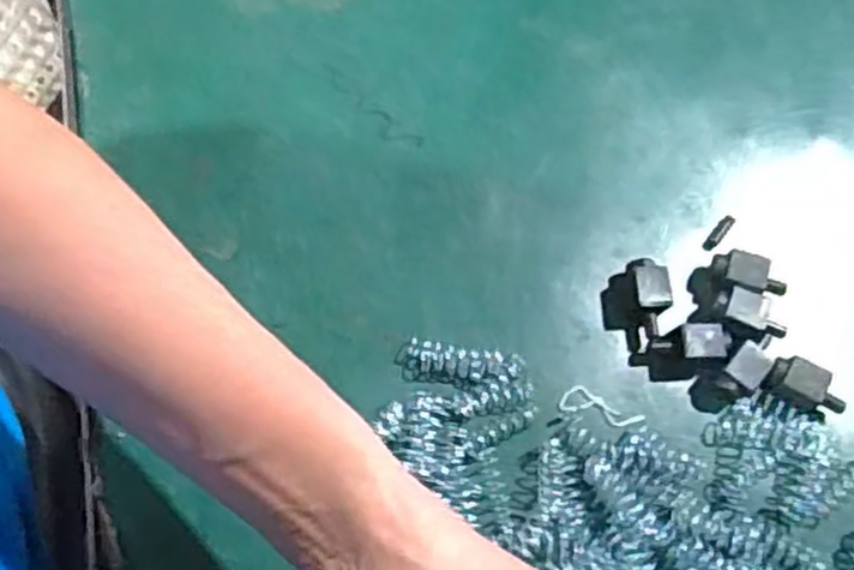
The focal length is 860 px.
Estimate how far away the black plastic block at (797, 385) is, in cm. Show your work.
Endpoints: (766, 373), (844, 410)
Actual size: about 3.9 cm
Apparent size = sqrt((844 - 766)^2 + (410 - 373)^2) = 86 px
Depth = focal length * actual size / apparent size = 860 * 3.9 / 86 = 39.0 cm
